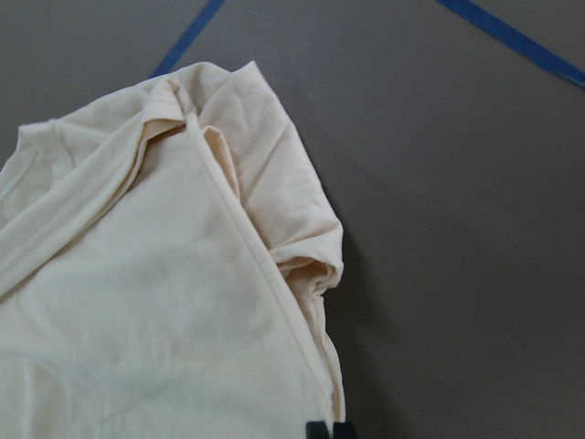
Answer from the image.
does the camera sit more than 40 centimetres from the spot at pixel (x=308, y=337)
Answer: No.
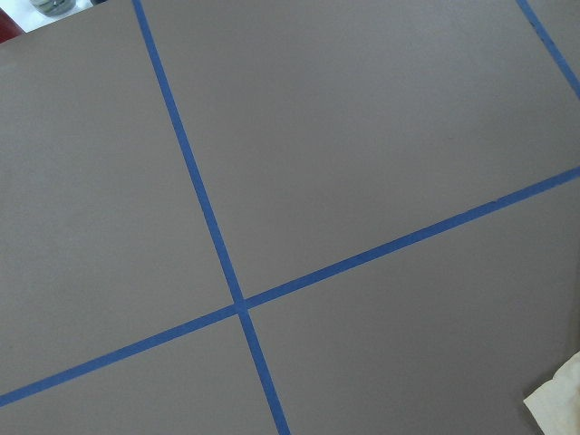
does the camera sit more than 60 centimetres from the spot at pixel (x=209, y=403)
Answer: No.
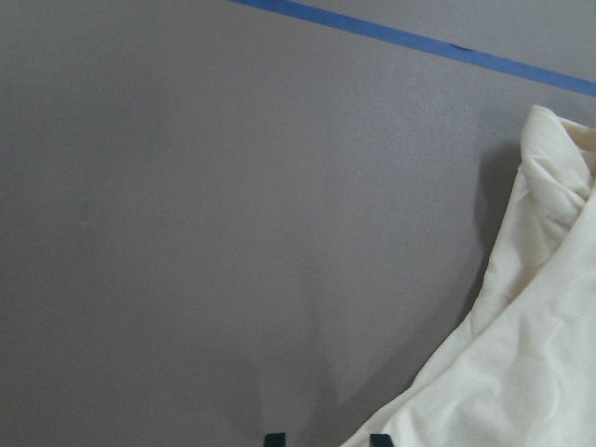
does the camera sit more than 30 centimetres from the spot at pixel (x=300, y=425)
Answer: No.
